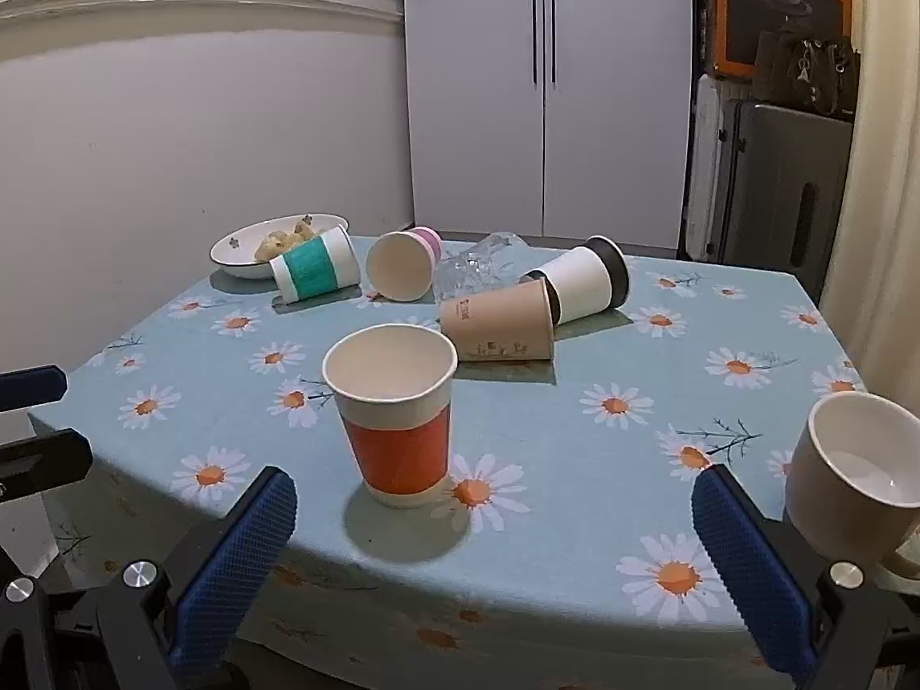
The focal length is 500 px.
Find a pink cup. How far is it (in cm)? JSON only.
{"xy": [405, 263], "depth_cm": 51.0}
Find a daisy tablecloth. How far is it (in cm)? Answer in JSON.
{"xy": [578, 487], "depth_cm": 29.4}
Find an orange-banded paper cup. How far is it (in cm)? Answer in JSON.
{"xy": [394, 414], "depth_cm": 23.6}
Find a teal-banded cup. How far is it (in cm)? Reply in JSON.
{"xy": [316, 274], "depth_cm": 51.3}
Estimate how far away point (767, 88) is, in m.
1.008
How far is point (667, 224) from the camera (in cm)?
164.9
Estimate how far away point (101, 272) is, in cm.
64.9
